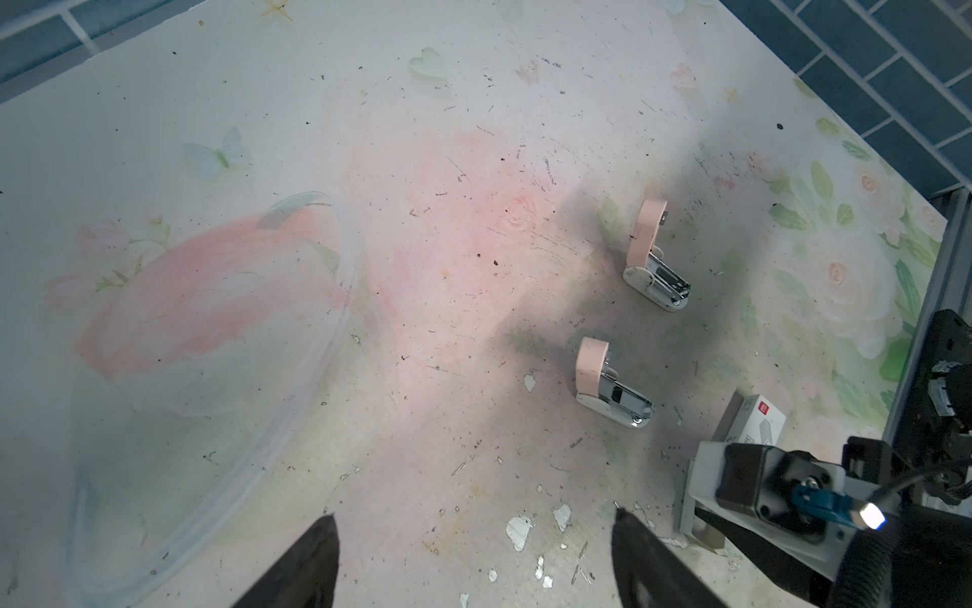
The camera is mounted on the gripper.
### Which direction, right or left, takes the gripper closer to the smaller-looking stapler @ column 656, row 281?
Right

### Could the fingertips reach the box @ column 761, row 421 by traveling at most 20 centimetres in a straight line? (Y/N)
N

### Which way does the smaller-looking stapler have to go in the picture to reach the box @ column 761, row 421? Up or down?
Down

